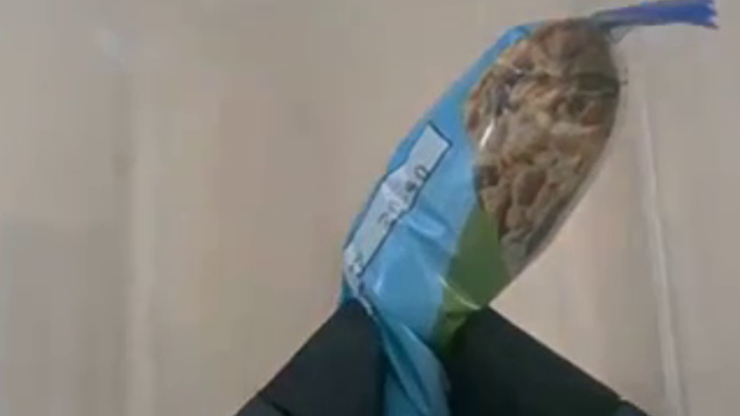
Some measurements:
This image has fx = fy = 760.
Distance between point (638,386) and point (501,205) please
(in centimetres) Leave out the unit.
8.2
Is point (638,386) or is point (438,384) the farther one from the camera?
point (638,386)
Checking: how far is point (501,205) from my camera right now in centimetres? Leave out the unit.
10.7
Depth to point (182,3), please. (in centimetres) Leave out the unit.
19.5
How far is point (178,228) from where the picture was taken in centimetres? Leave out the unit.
18.3
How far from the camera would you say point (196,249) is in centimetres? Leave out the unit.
18.1
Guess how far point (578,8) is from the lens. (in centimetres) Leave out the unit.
18.5
